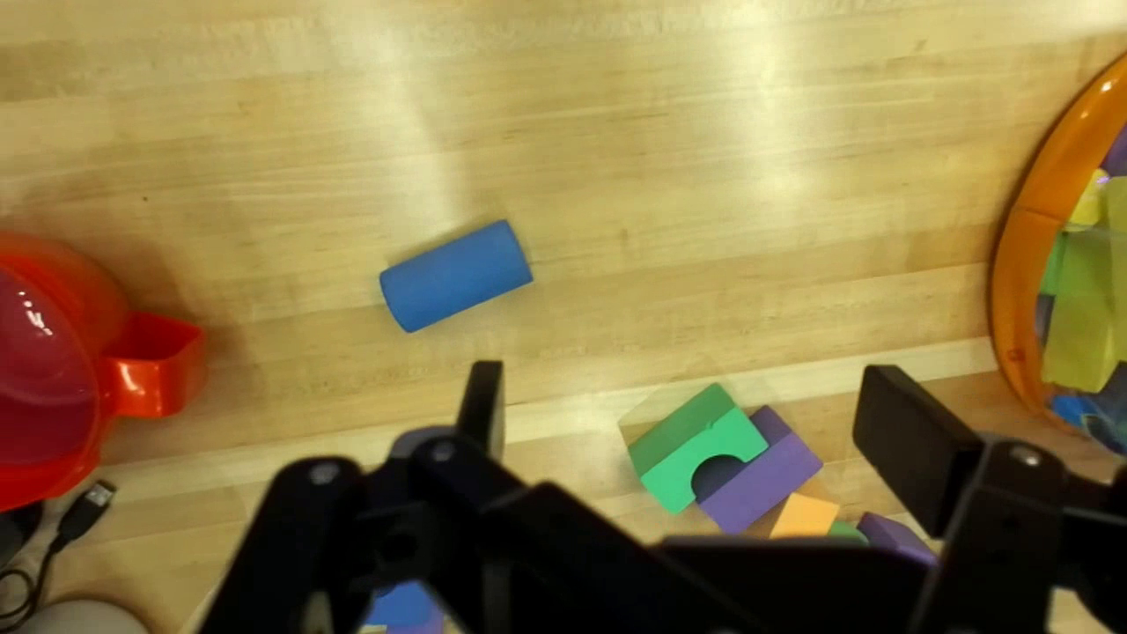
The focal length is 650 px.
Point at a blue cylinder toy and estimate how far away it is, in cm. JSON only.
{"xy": [456, 276], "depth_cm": 33.9}
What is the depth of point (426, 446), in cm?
11.4
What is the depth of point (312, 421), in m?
0.399
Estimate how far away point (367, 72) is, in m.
0.344
